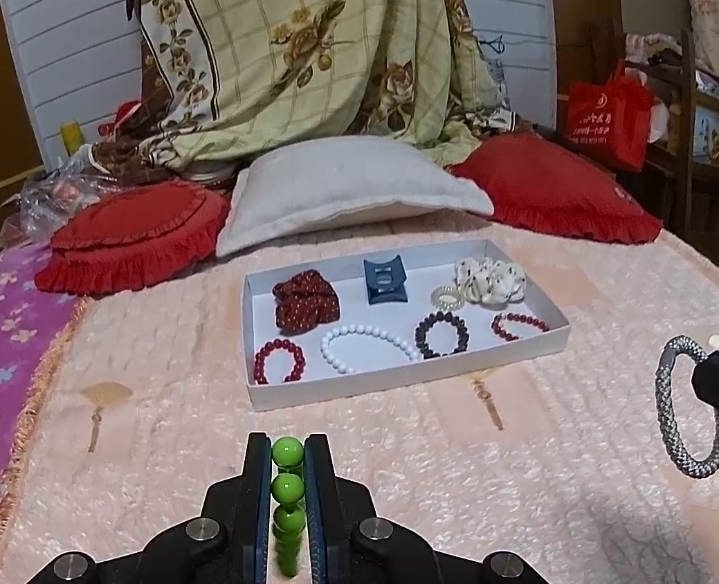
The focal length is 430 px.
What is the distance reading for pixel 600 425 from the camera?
0.339 m

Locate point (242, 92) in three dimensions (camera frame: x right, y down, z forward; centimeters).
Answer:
(-28.6, -54.1, 102.1)

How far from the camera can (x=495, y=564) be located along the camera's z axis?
0.200 ft

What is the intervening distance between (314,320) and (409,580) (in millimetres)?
412

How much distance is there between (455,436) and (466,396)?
48 mm

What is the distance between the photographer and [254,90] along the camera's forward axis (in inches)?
40.14

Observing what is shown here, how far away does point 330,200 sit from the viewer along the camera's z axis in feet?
2.048

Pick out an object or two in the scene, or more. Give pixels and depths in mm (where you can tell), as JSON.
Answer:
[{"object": "green bead bracelet", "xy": [287, 488]}, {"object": "white spotted scrunchie", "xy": [489, 278], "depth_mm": 482}, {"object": "dark red scrunchie", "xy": [306, 302], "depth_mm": 470}, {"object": "white tray", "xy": [400, 382], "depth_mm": 389}, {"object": "white pillow", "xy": [344, 191], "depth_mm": 626}, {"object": "blue clip", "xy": [385, 281], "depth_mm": 524}]

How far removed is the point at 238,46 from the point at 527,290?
971mm

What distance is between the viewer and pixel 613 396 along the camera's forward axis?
368 mm

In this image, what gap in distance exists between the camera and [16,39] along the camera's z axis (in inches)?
33.48

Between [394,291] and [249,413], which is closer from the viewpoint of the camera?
[249,413]

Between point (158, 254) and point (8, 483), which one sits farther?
point (158, 254)

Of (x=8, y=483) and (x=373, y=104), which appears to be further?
(x=373, y=104)

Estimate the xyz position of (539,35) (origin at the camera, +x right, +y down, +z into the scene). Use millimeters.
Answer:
(661, -898, 1198)

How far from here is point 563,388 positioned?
1.255ft

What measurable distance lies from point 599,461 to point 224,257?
22.01 inches

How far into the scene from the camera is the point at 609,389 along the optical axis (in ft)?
1.232
